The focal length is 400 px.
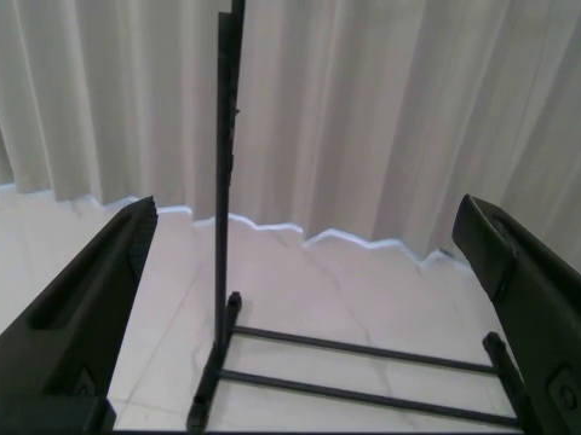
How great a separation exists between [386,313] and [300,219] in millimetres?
463

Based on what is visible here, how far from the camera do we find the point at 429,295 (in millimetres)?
1240

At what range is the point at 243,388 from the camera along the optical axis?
85.9cm

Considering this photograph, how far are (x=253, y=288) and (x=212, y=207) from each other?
16.23 inches

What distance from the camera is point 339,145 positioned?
4.307 ft

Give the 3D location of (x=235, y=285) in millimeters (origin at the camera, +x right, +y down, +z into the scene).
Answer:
(-164, 205, 1161)

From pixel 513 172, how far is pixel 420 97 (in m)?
0.372

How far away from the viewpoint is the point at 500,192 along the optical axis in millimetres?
1267

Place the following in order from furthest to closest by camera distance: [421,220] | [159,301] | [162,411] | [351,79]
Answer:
[421,220] → [351,79] → [159,301] → [162,411]

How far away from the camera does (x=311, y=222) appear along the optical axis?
1.404m

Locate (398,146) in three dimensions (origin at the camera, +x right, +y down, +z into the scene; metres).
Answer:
(0.349, -0.228, 1.276)

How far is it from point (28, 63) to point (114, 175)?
447mm

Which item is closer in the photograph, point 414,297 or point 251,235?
point 414,297

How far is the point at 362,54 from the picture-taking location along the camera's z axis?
117.8 cm

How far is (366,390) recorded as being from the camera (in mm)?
900

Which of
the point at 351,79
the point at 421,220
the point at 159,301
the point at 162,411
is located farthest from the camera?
the point at 421,220

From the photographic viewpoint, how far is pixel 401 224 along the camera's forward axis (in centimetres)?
142.9

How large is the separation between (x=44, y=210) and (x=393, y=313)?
1.242m

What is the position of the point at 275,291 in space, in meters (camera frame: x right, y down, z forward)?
(-0.045, 0.223, 1.164)

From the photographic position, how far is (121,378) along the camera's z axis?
0.826 metres

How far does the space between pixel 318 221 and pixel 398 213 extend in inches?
11.20

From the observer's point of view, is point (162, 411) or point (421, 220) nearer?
point (162, 411)

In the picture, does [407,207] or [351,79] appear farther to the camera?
[407,207]
